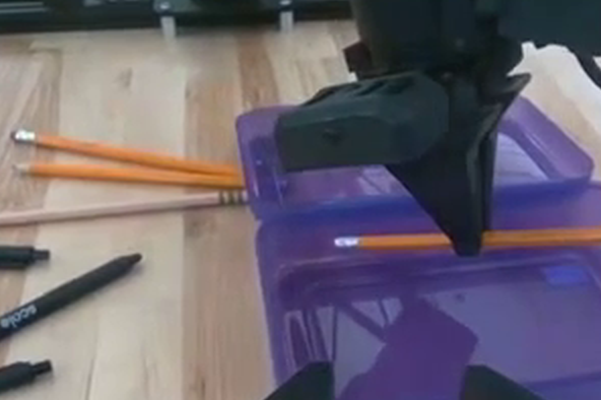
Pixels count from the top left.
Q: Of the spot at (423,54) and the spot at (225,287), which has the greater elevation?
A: The spot at (423,54)
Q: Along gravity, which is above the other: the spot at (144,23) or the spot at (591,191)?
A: The spot at (591,191)
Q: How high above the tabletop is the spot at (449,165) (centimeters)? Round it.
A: Approximately 10 centimetres
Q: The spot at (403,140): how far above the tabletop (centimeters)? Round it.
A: Approximately 15 centimetres
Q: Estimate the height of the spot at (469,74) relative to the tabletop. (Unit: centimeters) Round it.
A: Approximately 14 centimetres
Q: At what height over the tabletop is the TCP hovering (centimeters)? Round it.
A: Approximately 18 centimetres
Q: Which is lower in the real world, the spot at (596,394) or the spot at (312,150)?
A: The spot at (596,394)
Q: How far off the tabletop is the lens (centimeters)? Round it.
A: Approximately 27 centimetres
